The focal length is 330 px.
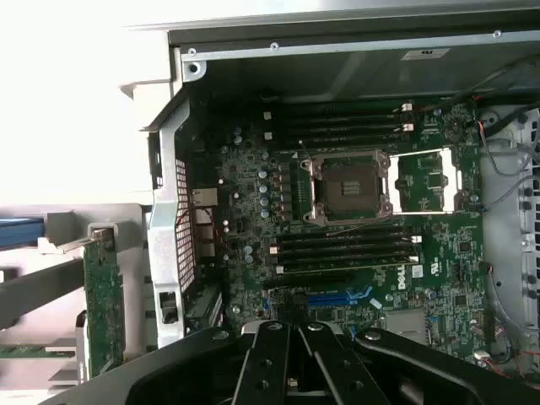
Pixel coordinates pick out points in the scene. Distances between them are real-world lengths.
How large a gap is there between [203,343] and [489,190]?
374 mm

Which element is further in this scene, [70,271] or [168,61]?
[70,271]

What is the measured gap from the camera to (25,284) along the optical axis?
0.879 ft

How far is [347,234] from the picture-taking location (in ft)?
1.15

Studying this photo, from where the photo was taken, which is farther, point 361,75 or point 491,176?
point 491,176

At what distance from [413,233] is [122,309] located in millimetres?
319

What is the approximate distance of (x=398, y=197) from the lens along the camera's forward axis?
341 millimetres

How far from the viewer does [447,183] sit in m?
0.31

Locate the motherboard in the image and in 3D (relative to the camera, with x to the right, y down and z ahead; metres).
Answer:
(253, 212), at (-0.016, 0.006, 0.351)

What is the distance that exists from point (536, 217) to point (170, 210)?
0.39 metres

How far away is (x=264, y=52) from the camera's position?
19.9 cm

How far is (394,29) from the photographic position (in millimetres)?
213

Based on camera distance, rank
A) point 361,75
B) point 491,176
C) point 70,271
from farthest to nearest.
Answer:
point 491,176, point 70,271, point 361,75

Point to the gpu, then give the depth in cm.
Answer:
[103,294], 31.2 cm

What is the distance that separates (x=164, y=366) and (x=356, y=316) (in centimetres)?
30.6

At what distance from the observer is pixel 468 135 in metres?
0.35

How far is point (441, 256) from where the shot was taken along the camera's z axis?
14.00 inches

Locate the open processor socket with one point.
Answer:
(350, 189)

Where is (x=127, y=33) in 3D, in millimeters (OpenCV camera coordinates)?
(-85, -104, 197)

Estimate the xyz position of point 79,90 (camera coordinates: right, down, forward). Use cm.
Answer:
(-20.9, -12.8, 36.3)
